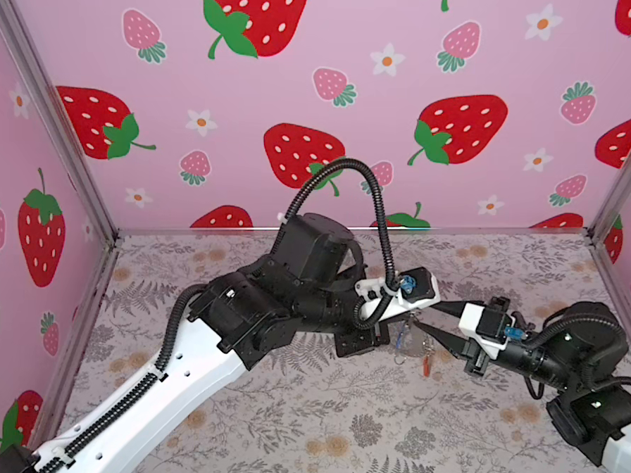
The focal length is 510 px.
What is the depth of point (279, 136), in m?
1.091
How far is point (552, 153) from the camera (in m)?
1.117
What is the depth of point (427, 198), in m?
1.205
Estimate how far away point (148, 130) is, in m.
1.071
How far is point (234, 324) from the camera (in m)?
0.465
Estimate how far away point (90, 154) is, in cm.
111.0
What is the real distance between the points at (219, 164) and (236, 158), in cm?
4.1
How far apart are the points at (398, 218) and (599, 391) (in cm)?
71.9
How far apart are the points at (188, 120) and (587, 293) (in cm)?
93.0
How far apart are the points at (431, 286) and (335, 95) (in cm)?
60.4
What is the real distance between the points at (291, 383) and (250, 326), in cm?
55.1
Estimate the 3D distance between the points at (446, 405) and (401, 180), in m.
0.512
